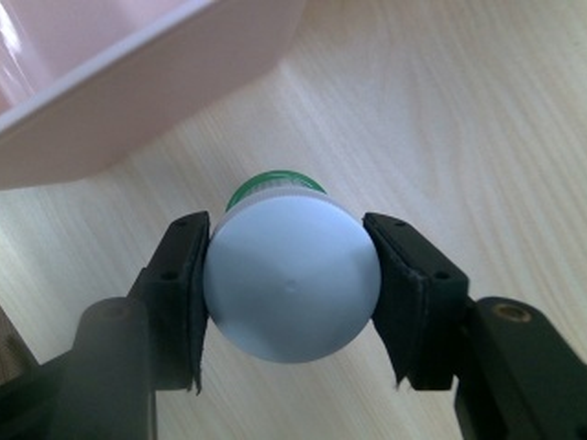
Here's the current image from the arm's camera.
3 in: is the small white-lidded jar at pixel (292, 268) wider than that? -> no
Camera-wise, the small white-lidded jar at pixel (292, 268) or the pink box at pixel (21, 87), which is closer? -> Comparing the small white-lidded jar at pixel (292, 268) with the pink box at pixel (21, 87), the nearer to the camera is the small white-lidded jar.
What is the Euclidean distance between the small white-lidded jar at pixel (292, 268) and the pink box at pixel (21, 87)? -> Taking depth into account, the small white-lidded jar at pixel (292, 268) and the pink box at pixel (21, 87) are 19.9 cm apart.
